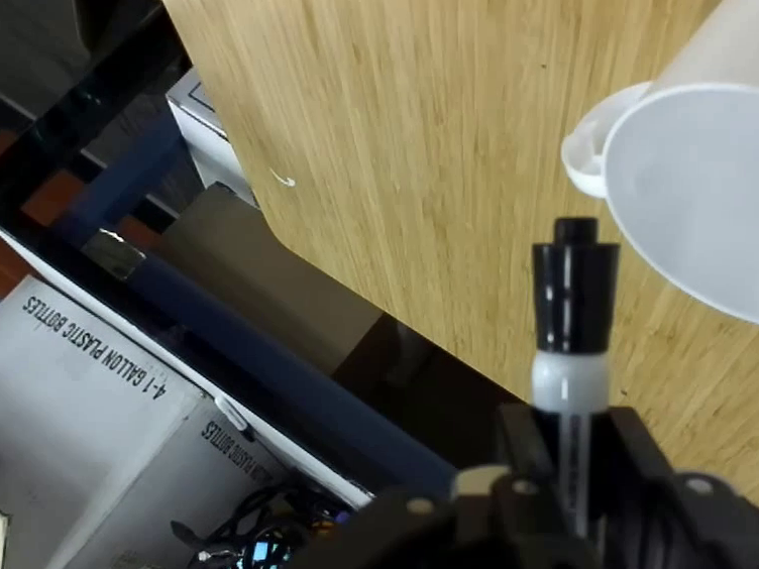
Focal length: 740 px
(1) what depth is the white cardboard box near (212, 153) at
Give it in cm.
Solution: 80.6cm
